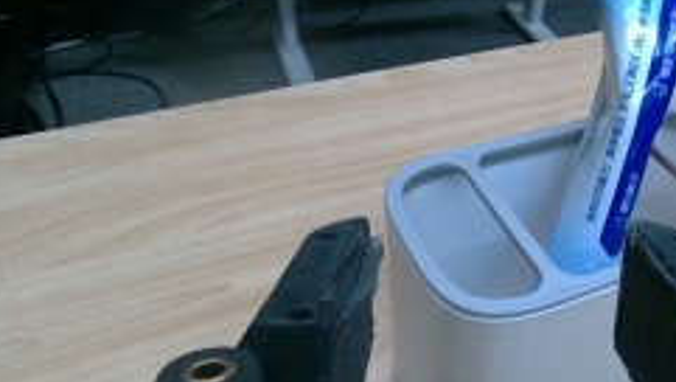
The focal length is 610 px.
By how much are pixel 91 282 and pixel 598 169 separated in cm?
26.6

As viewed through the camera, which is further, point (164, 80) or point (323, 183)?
point (164, 80)

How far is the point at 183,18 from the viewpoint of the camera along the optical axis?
157.3cm

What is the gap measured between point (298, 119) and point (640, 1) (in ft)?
0.923

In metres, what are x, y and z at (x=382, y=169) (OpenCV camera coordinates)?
(0.030, -0.013, 0.398)

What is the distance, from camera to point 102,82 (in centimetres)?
171.4

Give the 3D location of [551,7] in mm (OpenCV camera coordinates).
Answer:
(717, -619, 2002)

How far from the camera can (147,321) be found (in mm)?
320

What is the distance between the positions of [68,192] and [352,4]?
5.702ft

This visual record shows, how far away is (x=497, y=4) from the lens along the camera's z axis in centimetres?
201.0

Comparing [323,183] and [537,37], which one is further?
[537,37]

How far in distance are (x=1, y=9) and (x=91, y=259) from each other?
61.00 inches

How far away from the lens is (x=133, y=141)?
17.09 inches

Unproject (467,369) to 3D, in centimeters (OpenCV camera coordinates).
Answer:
(4.3, 5.9, 19.5)

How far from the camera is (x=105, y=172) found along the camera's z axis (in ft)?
1.346

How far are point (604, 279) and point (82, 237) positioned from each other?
29.4 cm

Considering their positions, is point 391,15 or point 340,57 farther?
point 391,15

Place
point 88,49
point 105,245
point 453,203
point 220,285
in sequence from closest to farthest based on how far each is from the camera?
point 453,203 < point 220,285 < point 105,245 < point 88,49

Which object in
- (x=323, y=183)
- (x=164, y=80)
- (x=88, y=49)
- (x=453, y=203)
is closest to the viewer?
(x=453, y=203)

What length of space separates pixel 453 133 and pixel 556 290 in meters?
0.258

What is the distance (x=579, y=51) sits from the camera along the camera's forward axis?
50.1 centimetres

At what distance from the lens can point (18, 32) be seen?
1.671 metres

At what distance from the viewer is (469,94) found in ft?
1.510
